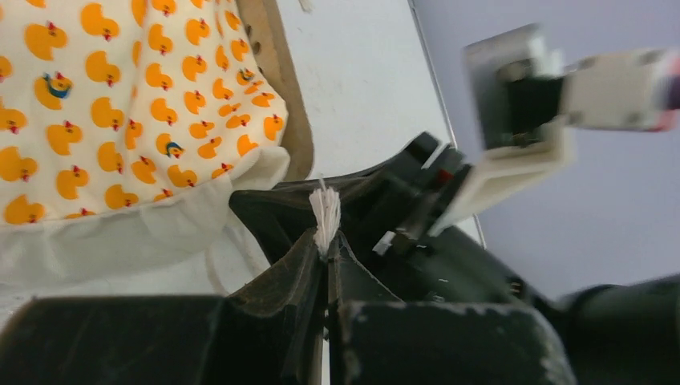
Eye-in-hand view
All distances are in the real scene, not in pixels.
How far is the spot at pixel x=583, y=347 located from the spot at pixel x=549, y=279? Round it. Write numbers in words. Sixty-one centimetres
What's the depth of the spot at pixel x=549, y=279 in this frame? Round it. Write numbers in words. Sixty-four centimetres
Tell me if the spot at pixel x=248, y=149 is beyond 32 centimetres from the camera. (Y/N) N
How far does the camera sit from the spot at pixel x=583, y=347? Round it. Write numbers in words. Twelve centimetres
